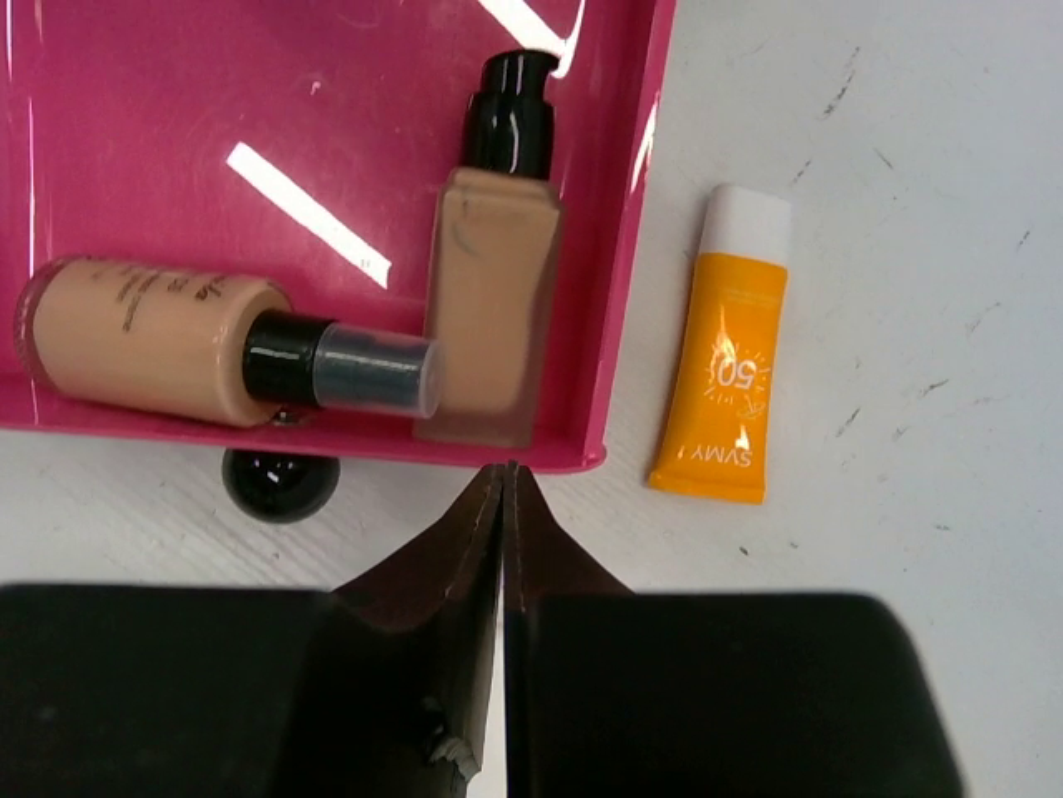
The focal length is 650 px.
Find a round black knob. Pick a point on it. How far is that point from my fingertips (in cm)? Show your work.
Where the fingertips would meet: pixel (504, 481), depth ≈ 14.9 cm
Round black knob: pixel (281, 482), depth ≈ 17.0 cm
Ahead = object depth − fingertip depth = 17.0 − 14.9 = 2.1 cm
Right of the fingertips ≈ -5.9 cm
Down from the fingertips ≈ 0.3 cm
Total distance = √(ahead² + right² + down²) = √(2.1² + (-5.9)² + 0.3²) = 6.3 cm
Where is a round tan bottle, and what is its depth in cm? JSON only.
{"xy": [150, 341], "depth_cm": 14.3}
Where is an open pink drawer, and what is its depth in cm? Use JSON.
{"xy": [133, 100], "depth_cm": 16.2}
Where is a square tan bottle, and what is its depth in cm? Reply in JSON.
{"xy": [487, 300], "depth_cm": 16.4}
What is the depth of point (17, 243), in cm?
16.5
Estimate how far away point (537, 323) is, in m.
0.167
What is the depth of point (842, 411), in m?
0.265
